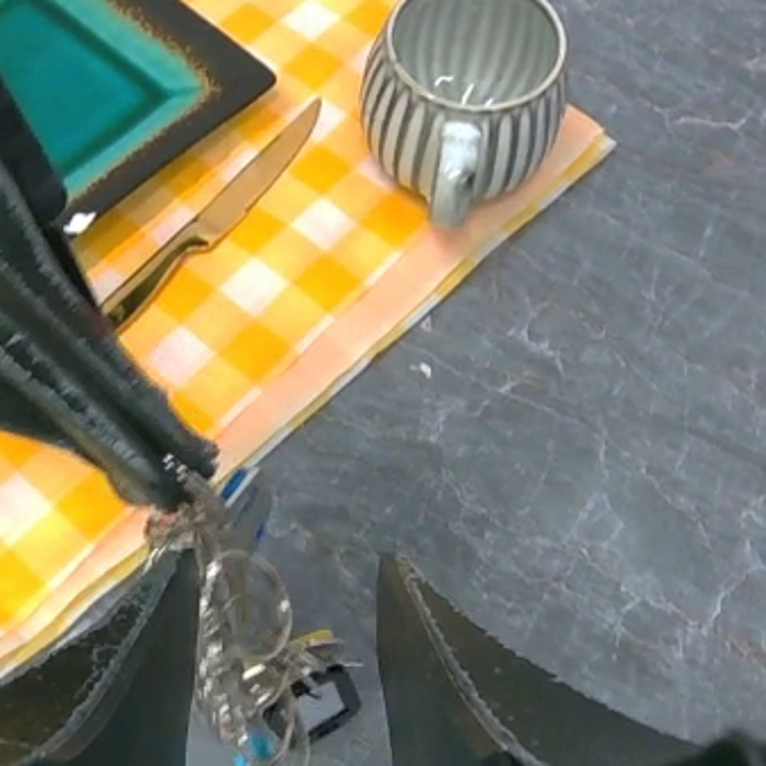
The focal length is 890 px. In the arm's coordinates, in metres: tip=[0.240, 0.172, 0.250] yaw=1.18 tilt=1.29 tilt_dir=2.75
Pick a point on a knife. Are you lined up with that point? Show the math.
Knife: pixel (266, 166)
Where the gripper would land, going straight down: (282, 738)
Offset right in the image ≈ -0.010 m
Offset up in the image ≈ 0.289 m
Image right, in the arm's axes = (cos(yaw), sin(yaw)) = (cos(1.18), sin(1.18)) = (0.381, 0.925)
Image up, in the arm's axes = (-sin(yaw), cos(yaw)) = (-0.925, 0.381)
Move = offset right * image right + offset up * image up = -0.010 * (0.381, 0.925) + 0.289 * (-0.925, 0.381) = (-0.271, 0.101) m
New position = tip + move = (0.240, 0.172) + (-0.271, 0.101) = (-0.031, 0.273) m
Length of the move = sqrt((-0.271)^2 + 0.101^2) = 0.289 m
Lined up (within 0.02 m)? 0.289 >= 0.02, so no
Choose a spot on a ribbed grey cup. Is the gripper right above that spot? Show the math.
Ribbed grey cup: pixel (447, 125)
Where the gripper would land, going straight down: (282, 738)
Offset right in the image ≈ 0.073 m
Offset up in the image ≈ 0.255 m
Image right, in the arm's axes = (cos(yaw), sin(yaw)) = (cos(1.18), sin(1.18)) = (0.381, 0.925)
Image up, in the arm's axes = (-sin(yaw), cos(yaw)) = (-0.925, 0.381)
Move = offset right * image right + offset up * image up = 0.073 * (0.381, 0.925) + 0.255 * (-0.925, 0.381) = (-0.208, 0.165) m
New position = tip + move = (0.240, 0.172) + (-0.208, 0.165) = (0.032, 0.337) m
Length of the move = sqrt((-0.208)^2 + 0.165^2) = 0.265 m
Lined up (within 0.02 m)? 0.265 >= 0.02, so no
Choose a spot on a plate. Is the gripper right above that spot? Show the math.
Plate: pixel (114, 73)
Where the gripper would land, going straight down: (282, 738)
Offset right in the image ≈ -0.093 m
Offset up in the image ≈ 0.344 m
Image right, in the arm's axes = (cos(yaw), sin(yaw)) = (cos(1.18), sin(1.18)) = (0.381, 0.925)
Image up, in the arm's axes = (-sin(yaw), cos(yaw)) = (-0.925, 0.381)
Move = offset right * image right + offset up * image up = -0.093 * (0.381, 0.925) + 0.344 * (-0.925, 0.381) = (-0.354, 0.045) m
New position = tip + move = (0.240, 0.172) + (-0.354, 0.045) = (-0.114, 0.217) m
Length of the move = sqrt((-0.354)^2 + 0.045^2) = 0.357 m
Lined up (within 0.02 m)? 0.357 >= 0.02, so no
